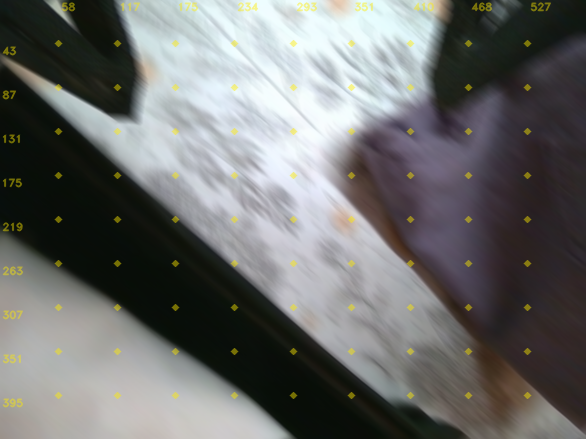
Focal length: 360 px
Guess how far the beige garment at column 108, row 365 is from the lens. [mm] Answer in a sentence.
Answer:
I'd estimate 126 mm.
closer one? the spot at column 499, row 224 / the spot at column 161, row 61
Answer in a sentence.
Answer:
The spot at column 161, row 61 is closer to the camera.
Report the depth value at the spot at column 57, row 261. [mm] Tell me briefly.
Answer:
143 mm from the camera.
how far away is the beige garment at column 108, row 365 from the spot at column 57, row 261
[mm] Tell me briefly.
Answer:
Estimated: 49 mm.
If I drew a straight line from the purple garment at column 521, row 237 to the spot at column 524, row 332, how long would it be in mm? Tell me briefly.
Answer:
Somewhere around 58 mm.
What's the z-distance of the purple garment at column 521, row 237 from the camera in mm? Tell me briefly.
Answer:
Somewhere near 215 mm.
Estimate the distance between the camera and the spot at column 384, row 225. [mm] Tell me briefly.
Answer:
Looks like 239 mm.
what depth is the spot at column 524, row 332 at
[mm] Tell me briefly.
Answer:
Around 215 mm.
